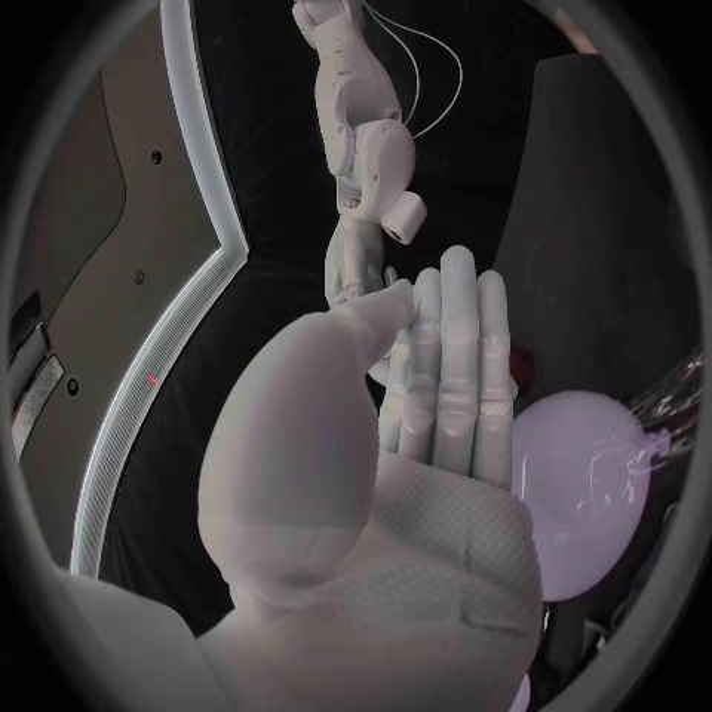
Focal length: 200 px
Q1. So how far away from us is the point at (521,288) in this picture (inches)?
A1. 14.2

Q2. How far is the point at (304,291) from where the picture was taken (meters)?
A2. 1.151

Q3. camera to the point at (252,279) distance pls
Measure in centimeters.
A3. 132.3

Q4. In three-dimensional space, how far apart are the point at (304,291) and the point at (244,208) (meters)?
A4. 0.793

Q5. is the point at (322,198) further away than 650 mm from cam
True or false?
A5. True.

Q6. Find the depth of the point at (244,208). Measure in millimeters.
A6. 1217

